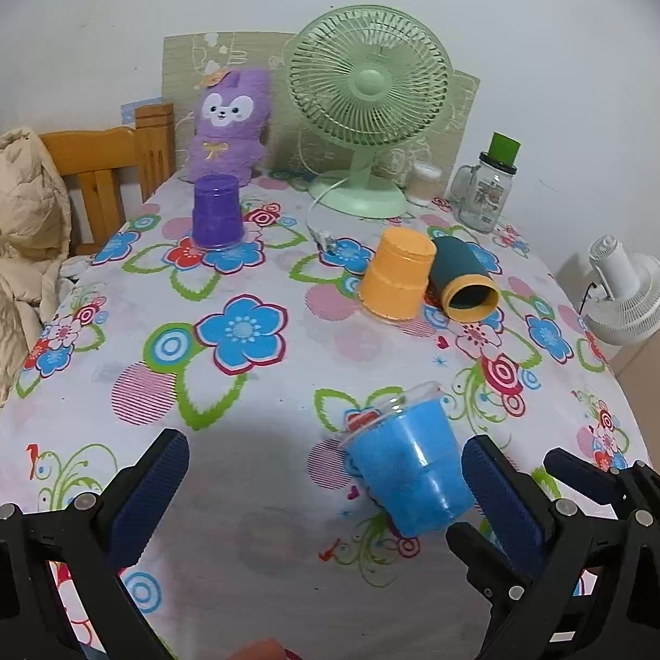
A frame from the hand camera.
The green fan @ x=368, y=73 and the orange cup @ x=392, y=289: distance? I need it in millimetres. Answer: The actual distance between the green fan @ x=368, y=73 and the orange cup @ x=392, y=289 is close to 270mm.
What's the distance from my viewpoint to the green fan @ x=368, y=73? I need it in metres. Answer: In camera coordinates, the green fan @ x=368, y=73 has a depth of 0.298m.
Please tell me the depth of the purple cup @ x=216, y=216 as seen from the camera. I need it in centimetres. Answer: The estimated depth of the purple cup @ x=216, y=216 from the camera is 34.3cm.
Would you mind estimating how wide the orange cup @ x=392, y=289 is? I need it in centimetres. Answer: The orange cup @ x=392, y=289 measures 5.8cm across.
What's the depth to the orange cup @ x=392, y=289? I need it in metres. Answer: The range from the camera to the orange cup @ x=392, y=289 is 0.299m.
